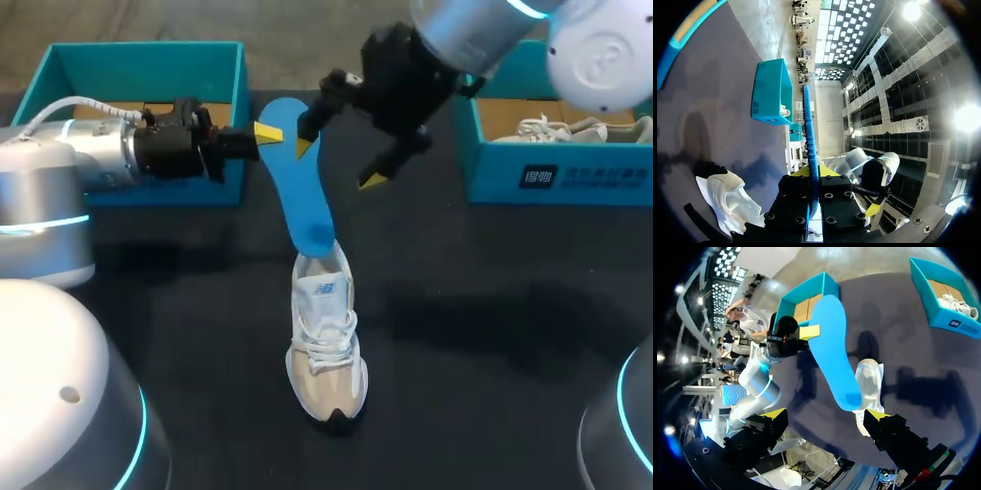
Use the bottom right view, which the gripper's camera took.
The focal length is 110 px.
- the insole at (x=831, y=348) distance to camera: 187 mm
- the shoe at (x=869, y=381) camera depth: 327 mm
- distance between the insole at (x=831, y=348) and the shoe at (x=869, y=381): 206 mm
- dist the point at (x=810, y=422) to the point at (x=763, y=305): 4713 mm
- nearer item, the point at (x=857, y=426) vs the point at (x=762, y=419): The point at (x=762, y=419)
